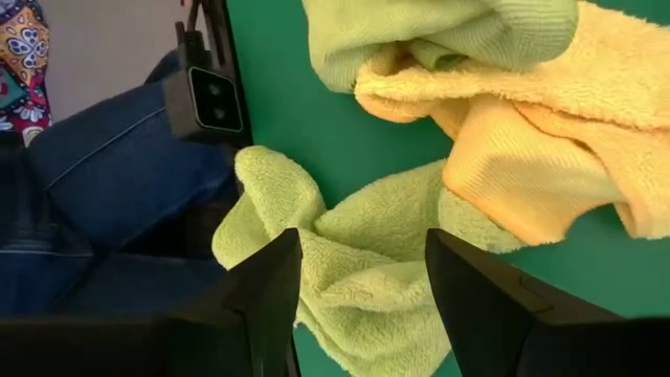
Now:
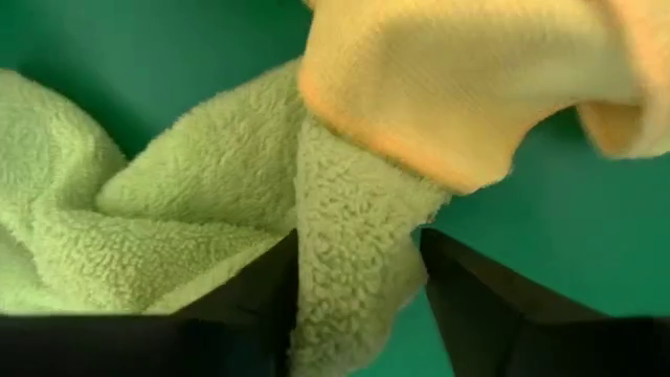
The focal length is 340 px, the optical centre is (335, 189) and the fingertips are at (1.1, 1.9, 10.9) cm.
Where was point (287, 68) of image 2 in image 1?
[430, 166]
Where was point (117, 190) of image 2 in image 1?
[331, 218]
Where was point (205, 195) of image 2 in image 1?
[375, 228]
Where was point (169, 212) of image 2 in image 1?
[354, 234]
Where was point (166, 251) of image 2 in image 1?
[343, 260]
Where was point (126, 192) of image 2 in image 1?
[335, 220]
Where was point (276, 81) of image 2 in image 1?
[424, 171]
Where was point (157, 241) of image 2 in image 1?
[339, 252]
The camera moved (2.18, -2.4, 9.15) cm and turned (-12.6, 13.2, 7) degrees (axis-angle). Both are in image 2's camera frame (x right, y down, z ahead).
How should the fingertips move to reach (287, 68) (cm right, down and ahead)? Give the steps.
In image 1: (430, 166)
Lens distortion: small
Without the rotation = (430, 166) rotated by (12.6, -13.2, -7) degrees = (343, 84)
Shift in x = 343 - 287 = 56 px
Pixels from centre = 343 - 335 = 8 px
Depth = (focal length * move right - pixels from centre * move ahead) / shift = (340 * 2.18 - 8 * 9.15) / 56 = (741.2 - 73.2) / 56 = 668 / 56 = 11.9 cm
Right of the camera = (x - centre x) * depth / focal length = (287 - 335) * 11.9 / 340 = -1.7 cm
Down from the camera = (y - centre y) * depth / focal length = (68 - 189) * 11.9 / 340 = -4.2 cm
From the fingertips = (right, down, depth) - fingertips = (-1.7, -4.2, 11.9) - (1.1, 1.9, 10.9) = (-2.8, -6.1, 1.0) cm
Is that point where the fingertips would close? no
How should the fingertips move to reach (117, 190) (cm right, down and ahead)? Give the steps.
In image 1: (331, 218)
Lens distortion: small
Without the rotation = (331, 218) rotated by (12.6, -13.2, -7) degrees = (250, 148)
Shift in x = 250 - 117 = 133 px
Pixels from centre = 250 - 335 = -85 px
Depth = (focal length * move right - pixels from centre * move ahead) / shift = (340 * 2.18 - (-85) * 9.15) / 133 = (741.2 - (-777.75)) / 133 = 1518.95 / 133 = 11.4 cm
Right of the camera = (x - centre x) * depth / focal length = (117 - 335) * 11.4 / 340 = -7.3 cm
Down from the camera = (y - centre y) * depth / focal length = (190 - 189) * 11.4 / 340 = 0.0 cm
From the fingertips = (right, down, depth) - fingertips = (-7.3, 0.0, 11.4) - (1.1, 1.9, 10.9) = (-8.4, -1.9, 0.5) cm
Is that point where the fingertips would close? no
